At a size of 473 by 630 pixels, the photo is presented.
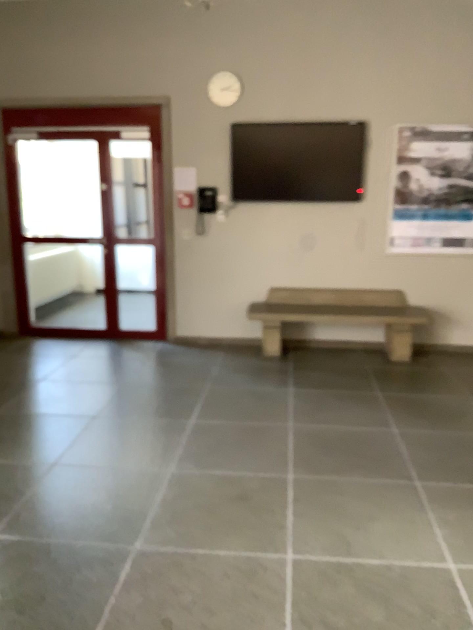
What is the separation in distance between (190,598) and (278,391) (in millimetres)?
2271

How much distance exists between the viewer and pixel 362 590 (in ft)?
6.90

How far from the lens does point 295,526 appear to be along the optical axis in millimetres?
2496

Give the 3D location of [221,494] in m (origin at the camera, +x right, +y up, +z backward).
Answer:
(-0.07, -0.97, -2.77)

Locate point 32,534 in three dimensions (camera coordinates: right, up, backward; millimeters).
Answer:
(-940, -1045, -2451)

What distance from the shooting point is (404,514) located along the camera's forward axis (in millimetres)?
2600

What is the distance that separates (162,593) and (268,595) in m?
0.42

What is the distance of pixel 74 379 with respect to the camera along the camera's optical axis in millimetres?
4457

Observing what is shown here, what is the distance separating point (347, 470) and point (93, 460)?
1.47 m

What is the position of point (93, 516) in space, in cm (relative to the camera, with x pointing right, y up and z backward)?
(-69, -101, -258)

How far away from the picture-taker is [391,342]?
4914mm

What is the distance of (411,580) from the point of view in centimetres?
216

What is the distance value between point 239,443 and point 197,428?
351mm

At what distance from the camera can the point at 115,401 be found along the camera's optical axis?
4000 millimetres

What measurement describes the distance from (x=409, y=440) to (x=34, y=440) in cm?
237

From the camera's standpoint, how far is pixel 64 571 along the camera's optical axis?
7.28 ft

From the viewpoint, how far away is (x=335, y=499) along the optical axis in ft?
8.92
